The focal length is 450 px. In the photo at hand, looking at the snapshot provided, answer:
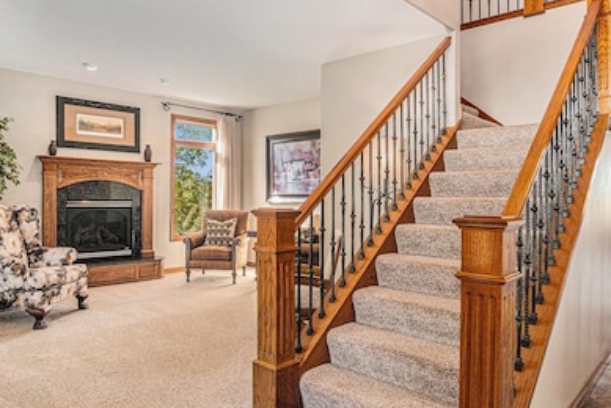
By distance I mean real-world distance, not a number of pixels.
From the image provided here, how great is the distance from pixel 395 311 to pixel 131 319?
107 inches

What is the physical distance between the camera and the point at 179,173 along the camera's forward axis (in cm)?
722

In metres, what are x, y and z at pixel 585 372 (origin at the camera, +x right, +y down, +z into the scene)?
(1.65, 1.00, 2.73)

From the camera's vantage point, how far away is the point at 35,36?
4.10m

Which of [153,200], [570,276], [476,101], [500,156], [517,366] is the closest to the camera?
[517,366]

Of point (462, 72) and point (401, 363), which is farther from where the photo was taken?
point (462, 72)

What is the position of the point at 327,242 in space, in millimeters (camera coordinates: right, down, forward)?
(244, 435, 5148)

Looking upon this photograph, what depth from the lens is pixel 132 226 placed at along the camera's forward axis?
6.43 meters

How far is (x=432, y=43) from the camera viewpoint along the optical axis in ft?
13.4

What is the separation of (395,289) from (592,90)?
6.45ft

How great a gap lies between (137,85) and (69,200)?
176 cm

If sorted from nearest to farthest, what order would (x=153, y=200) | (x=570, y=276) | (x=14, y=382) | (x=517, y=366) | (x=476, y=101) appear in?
(x=517, y=366), (x=570, y=276), (x=14, y=382), (x=476, y=101), (x=153, y=200)

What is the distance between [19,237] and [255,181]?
4192 millimetres

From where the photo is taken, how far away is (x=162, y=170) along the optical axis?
6907 millimetres

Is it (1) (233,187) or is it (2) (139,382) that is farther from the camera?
(1) (233,187)

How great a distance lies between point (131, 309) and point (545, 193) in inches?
153

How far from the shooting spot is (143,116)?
661 cm

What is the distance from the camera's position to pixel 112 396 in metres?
2.60

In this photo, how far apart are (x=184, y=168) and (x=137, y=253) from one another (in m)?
1.60

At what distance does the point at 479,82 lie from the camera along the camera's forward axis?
15.5 feet

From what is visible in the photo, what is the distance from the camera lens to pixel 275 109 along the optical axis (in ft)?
24.8

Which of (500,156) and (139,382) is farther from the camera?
(500,156)

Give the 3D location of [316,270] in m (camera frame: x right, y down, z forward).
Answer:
(0.13, 0.81, 5.53)
